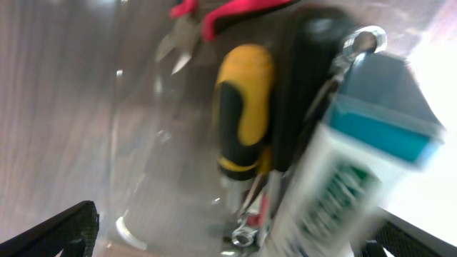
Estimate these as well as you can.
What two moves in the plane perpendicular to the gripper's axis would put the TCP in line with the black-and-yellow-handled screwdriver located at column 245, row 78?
Right 0.7 centimetres, up 4.7 centimetres

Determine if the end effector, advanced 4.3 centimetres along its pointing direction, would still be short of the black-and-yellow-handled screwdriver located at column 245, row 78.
No

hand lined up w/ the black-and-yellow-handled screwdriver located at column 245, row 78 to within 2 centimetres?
No

